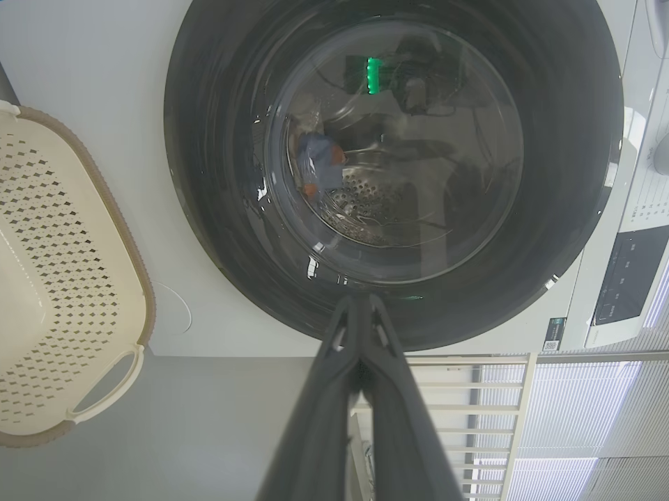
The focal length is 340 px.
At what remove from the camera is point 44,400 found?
1.216 ft

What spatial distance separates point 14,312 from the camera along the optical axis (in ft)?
1.432

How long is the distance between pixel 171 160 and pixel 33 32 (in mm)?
218

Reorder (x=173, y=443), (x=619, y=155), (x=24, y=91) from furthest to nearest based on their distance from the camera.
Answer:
(x=173, y=443), (x=24, y=91), (x=619, y=155)

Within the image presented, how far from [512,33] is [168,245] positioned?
0.480m

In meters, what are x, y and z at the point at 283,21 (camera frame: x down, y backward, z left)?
(-0.214, -0.315, 0.048)

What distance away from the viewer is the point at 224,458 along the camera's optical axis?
851 mm

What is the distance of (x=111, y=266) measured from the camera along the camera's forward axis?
447mm

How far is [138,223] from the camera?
0.484 m

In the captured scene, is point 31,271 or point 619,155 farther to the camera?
point 31,271

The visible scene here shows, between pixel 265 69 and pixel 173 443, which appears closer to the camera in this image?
pixel 265 69

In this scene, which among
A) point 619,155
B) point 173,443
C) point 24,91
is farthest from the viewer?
point 173,443

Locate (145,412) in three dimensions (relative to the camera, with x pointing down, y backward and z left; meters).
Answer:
(0.283, -0.622, 0.327)

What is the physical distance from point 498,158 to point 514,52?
108mm

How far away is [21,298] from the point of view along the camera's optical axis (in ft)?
1.462

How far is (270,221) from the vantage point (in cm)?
43.1

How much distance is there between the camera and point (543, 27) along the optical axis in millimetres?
267

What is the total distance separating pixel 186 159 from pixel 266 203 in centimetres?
9.7

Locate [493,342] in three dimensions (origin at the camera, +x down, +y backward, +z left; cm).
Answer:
(13.4, -47.4, -23.1)

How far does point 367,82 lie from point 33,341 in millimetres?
508

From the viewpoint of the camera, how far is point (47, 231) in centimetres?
43.2

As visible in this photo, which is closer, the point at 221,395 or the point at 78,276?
the point at 78,276

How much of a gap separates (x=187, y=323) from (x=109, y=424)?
18.8 cm
